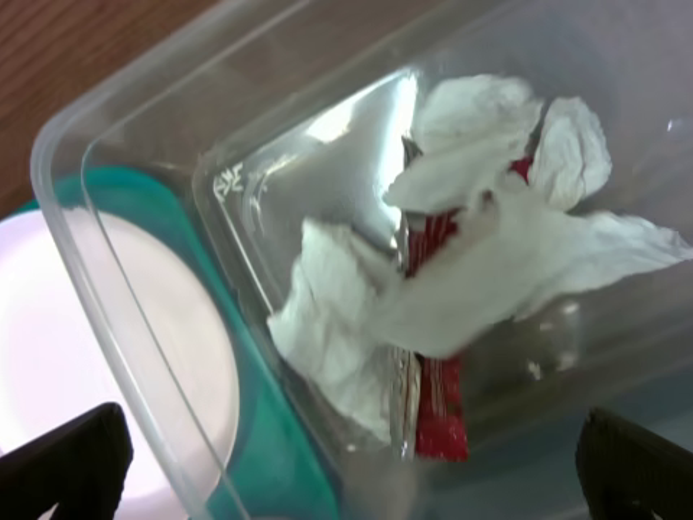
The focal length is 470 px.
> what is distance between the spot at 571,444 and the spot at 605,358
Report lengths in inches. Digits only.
1.8
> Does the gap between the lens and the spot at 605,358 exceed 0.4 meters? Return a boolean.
false
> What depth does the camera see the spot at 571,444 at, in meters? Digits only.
0.222
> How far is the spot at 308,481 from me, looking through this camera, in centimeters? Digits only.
24.4
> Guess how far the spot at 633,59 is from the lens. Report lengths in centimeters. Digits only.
19.8
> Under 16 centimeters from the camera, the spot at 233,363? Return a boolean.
false
